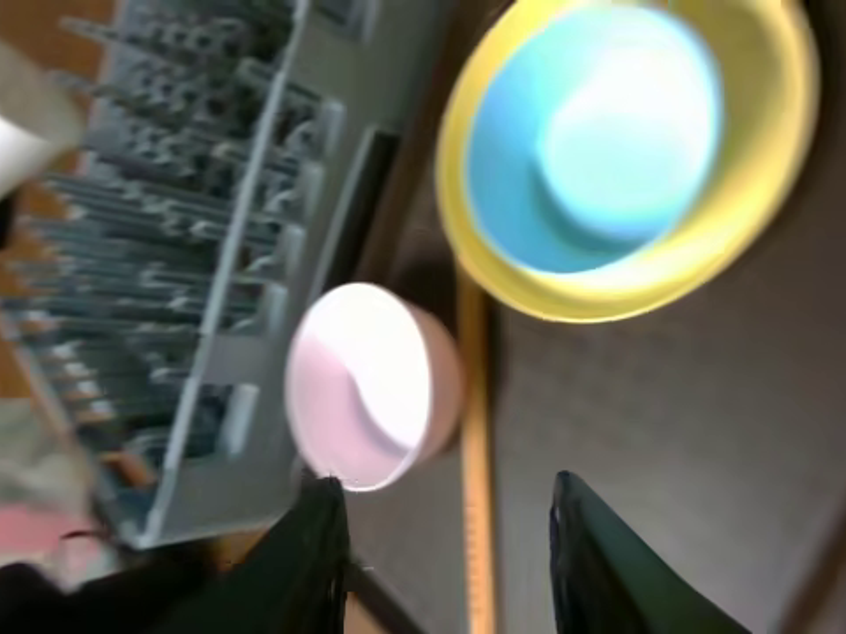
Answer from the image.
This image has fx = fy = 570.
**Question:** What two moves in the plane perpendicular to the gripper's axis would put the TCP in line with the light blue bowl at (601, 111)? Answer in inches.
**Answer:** Right by 3.2in / up by 1.8in.

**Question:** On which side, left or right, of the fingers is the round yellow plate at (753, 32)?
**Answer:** Right.

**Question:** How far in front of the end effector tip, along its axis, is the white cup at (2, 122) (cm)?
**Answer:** 20.0cm.

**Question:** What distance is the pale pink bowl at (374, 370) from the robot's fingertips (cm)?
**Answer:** 28.5cm.

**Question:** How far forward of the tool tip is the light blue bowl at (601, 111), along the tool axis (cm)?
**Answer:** 23.2cm.

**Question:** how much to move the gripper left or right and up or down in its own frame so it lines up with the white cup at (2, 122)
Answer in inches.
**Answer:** Left by 7.9in / up by 1.7in.

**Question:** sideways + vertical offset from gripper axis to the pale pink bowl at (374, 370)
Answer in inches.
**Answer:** Left by 1.7in / down by 4.7in.

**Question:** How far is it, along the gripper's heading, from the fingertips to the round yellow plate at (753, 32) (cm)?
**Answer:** 19.7cm.

